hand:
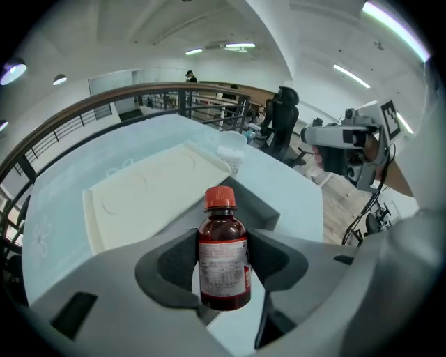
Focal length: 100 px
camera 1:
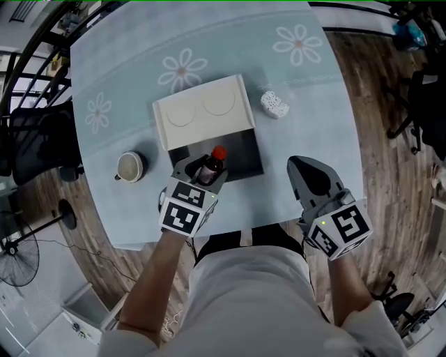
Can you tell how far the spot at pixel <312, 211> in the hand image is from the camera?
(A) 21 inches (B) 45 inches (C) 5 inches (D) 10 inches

D

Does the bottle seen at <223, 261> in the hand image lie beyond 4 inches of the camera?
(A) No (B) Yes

A

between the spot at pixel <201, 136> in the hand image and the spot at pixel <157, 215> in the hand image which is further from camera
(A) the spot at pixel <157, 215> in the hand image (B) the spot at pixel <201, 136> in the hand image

B

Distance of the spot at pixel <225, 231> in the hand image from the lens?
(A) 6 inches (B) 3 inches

B

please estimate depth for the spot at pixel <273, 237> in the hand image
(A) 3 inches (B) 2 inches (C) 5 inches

A

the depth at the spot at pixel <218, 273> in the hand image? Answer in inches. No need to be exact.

3 inches

